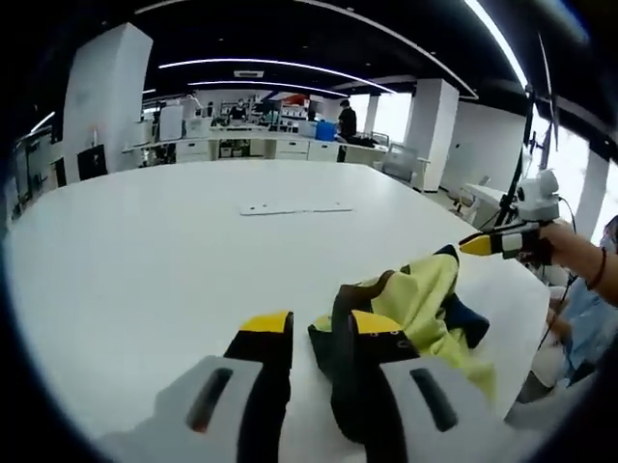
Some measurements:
The spot at pixel (321, 398) or the thin pale strip at (294, 207), farther from camera? the thin pale strip at (294, 207)
How far from the camera would you say the spot at pixel (199, 337) is? 18.7 cm
The white table at (145, 251) and the spot at pixel (228, 155): which one is nearer to the camera? the white table at (145, 251)
Can you tell how much farther the camera is from the spot at pixel (282, 122) than from the spot at pixel (486, 299)? 449.0 cm
Let me know the depth of the spot at pixel (468, 302). 27.6 cm
I'd like the distance from the camera to the spot at pixel (463, 137). 346.1 cm
